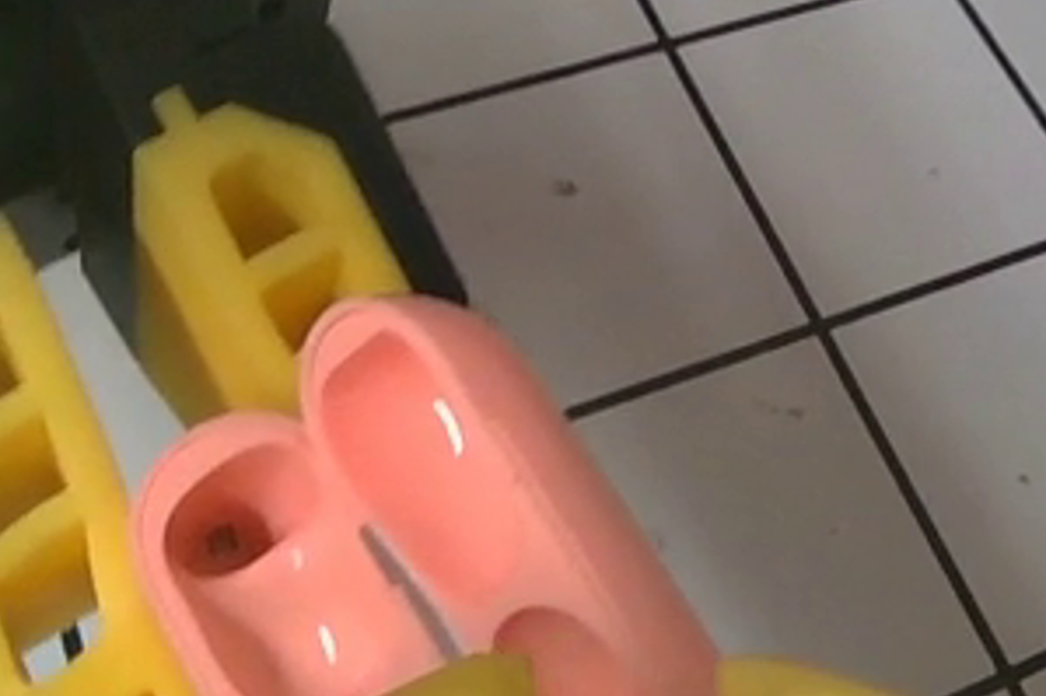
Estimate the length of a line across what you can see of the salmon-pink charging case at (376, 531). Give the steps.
True size ≈ 4.8 cm
Edge pixels: (138, 505), (659, 562)
Apparent size = √((659 - 138)² + (562 - 505)²) = 524 px
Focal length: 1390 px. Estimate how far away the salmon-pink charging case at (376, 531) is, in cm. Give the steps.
Depth = focal length · true size / apparent size = 1390 · 4.8 / 524 = 12.7 cm
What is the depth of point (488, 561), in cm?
11.8
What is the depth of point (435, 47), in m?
0.404
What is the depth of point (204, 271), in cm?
13.9
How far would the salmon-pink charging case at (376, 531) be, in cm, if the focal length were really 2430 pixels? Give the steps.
Depth = focal length · true size / apparent size = 2430 · 4.8 / 524 = 22.3 cm
